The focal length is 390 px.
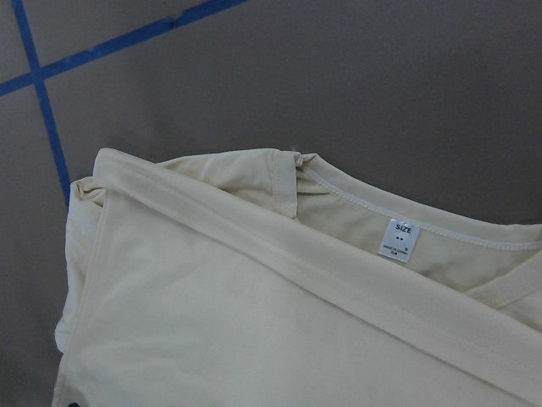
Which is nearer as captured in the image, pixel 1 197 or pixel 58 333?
pixel 58 333

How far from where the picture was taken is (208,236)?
0.982 ft

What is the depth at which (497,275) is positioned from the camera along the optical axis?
0.255 metres

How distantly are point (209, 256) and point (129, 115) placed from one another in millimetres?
126

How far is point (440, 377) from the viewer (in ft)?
0.887

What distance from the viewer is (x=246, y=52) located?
27.7 cm

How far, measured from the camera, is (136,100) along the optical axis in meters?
0.303

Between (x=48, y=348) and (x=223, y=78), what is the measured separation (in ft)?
0.924

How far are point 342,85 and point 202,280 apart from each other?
177 millimetres

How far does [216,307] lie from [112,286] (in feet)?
0.282

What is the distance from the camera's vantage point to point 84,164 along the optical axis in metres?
0.321

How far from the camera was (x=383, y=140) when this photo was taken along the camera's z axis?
0.264 m

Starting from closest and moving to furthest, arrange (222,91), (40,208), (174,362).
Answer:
(222,91) < (174,362) < (40,208)

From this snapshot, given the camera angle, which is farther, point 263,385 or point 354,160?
point 263,385

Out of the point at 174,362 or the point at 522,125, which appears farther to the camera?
the point at 174,362

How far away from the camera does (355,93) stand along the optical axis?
0.870 ft

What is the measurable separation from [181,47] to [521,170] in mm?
246

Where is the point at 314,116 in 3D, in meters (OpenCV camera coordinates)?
(0.030, -0.060, 0.272)

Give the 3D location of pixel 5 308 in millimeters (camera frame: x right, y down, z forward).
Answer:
(-243, 96, 355)

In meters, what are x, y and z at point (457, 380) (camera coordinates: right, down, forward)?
(0.127, 0.122, 0.268)

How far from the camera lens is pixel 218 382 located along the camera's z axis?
0.303 m

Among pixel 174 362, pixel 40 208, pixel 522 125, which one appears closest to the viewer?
pixel 522 125

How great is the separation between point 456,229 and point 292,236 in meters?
0.109
